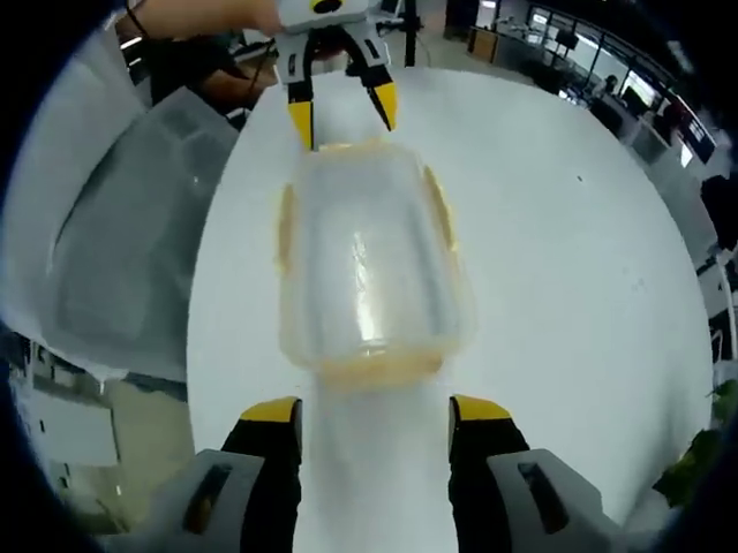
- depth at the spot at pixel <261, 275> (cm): 22.2
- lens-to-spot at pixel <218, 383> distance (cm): 18.0
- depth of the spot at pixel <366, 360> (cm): 18.9
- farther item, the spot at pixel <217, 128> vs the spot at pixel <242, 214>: spot at pixel <217, 128>
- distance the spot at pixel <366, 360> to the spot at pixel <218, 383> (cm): 14.1
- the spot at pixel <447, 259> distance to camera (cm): 22.2
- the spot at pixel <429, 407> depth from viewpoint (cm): 17.1
